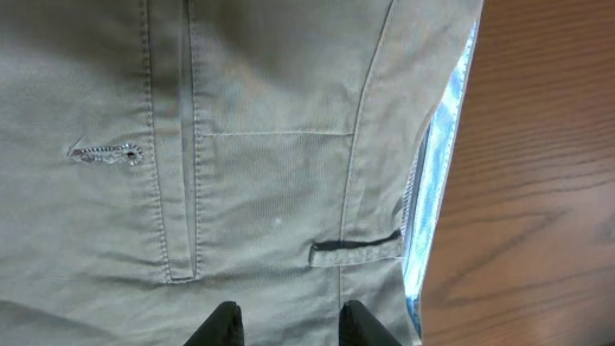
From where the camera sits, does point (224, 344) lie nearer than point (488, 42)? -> Yes
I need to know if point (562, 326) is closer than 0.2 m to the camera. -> No
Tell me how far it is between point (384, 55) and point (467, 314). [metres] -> 0.201
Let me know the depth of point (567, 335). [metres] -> 0.329
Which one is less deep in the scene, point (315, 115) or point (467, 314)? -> point (315, 115)
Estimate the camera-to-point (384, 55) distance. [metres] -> 0.183
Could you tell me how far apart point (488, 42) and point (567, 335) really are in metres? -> 0.275
